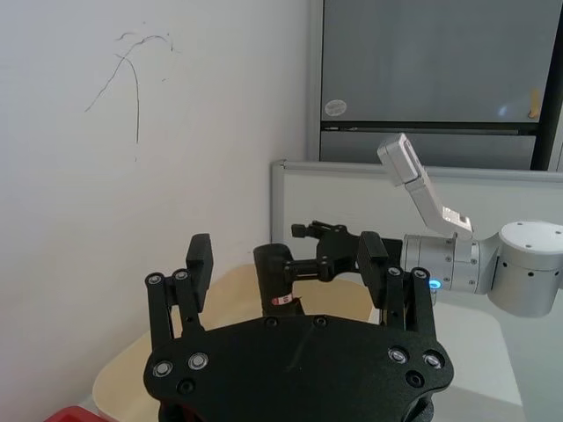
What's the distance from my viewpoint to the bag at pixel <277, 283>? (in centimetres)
About 41.5cm from the camera.
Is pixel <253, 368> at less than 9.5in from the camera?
Yes
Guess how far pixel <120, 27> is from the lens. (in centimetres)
I'd say 42.3cm.
